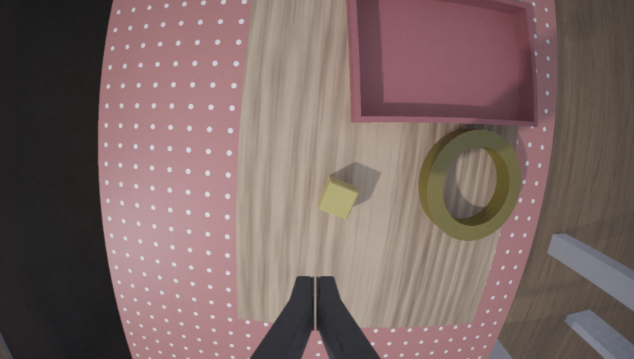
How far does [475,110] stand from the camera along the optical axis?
26.0cm

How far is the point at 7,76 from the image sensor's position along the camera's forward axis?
0.715 feet

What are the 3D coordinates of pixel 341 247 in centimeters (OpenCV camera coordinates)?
(2.4, 6.7, 28.7)

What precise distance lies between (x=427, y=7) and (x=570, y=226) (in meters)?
1.622

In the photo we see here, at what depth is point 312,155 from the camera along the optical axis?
270mm

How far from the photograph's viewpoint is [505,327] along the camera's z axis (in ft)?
4.265

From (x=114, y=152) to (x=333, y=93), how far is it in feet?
0.770

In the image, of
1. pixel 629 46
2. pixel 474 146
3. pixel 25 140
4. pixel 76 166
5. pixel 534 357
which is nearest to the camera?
pixel 474 146

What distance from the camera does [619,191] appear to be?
116.5 cm

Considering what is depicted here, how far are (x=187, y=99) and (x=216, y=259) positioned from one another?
0.531 feet

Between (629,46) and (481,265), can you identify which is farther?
(629,46)

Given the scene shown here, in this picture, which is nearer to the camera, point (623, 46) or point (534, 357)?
point (623, 46)

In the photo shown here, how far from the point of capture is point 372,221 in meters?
0.283

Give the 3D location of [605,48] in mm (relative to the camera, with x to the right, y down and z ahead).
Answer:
(1611, -732, 1007)

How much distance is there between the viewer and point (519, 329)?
4.300 ft

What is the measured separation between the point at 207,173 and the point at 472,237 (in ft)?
0.861

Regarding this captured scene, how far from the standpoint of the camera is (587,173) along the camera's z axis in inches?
44.90

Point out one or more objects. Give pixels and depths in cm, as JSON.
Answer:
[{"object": "tray", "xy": [442, 62], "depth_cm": 25.1}, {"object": "block", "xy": [338, 197], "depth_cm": 25.1}]
